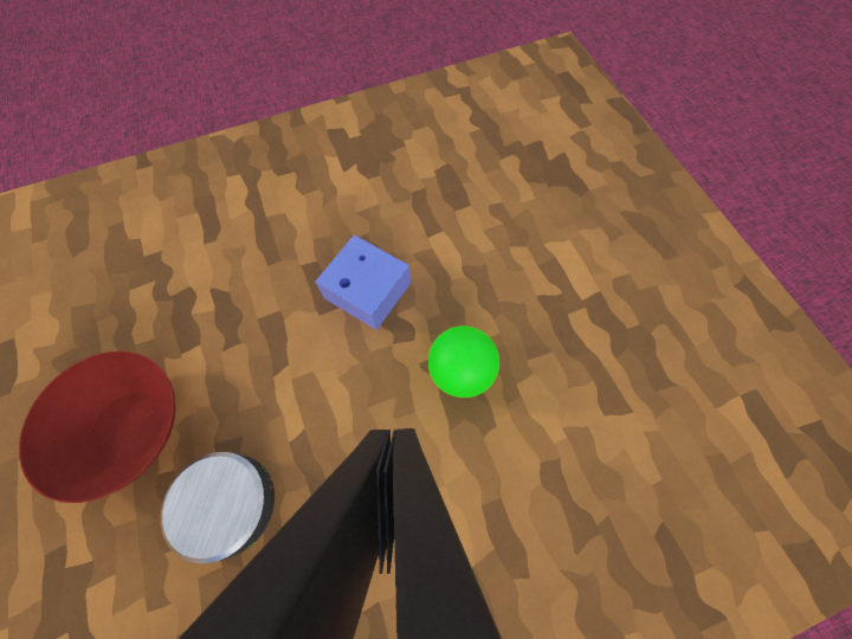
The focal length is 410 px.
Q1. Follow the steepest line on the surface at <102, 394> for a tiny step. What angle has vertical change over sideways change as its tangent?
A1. 41°

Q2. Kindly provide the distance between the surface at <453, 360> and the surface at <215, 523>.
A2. 235 mm

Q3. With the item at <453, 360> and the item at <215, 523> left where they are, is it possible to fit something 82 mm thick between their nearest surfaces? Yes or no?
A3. yes

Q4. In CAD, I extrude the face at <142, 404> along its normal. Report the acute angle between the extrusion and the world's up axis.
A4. 0°

